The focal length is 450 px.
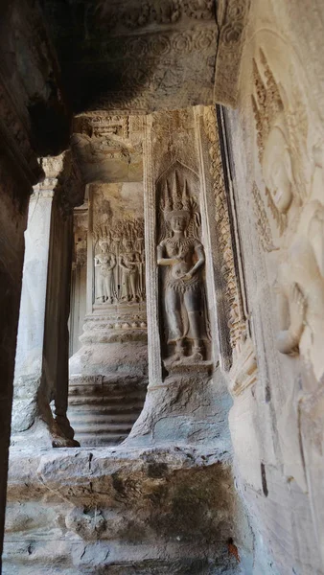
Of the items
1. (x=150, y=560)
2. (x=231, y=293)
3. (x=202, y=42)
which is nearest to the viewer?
(x=202, y=42)

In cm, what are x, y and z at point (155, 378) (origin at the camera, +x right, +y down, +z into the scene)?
(-6, 91, 457)

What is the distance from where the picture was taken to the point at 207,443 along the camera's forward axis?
13.0 ft

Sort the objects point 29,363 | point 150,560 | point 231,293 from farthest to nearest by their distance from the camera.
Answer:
point 29,363, point 231,293, point 150,560

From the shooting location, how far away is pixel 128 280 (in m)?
7.82

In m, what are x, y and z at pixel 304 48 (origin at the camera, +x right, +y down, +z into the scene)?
(0.37, -0.62, 1.18)

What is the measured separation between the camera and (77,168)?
648 cm

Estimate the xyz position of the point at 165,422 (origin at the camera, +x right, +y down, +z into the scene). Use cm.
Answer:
(3, 125, 422)

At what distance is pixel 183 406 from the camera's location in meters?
4.32

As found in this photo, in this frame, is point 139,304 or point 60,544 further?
point 139,304

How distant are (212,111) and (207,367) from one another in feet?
8.97

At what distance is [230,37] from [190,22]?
0.17 m

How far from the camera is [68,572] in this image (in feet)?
11.7

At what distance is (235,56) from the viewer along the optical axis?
1.85 metres

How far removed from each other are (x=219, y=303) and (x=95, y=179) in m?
3.41

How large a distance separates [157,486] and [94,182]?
4773mm

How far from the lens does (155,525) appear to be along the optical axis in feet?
12.0

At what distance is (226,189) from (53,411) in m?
3.54

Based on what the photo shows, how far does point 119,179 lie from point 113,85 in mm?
5229

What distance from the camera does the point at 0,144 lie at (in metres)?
1.66

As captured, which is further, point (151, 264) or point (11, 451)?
point (151, 264)

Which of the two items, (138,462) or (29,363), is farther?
(29,363)

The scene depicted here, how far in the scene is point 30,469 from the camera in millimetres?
3605
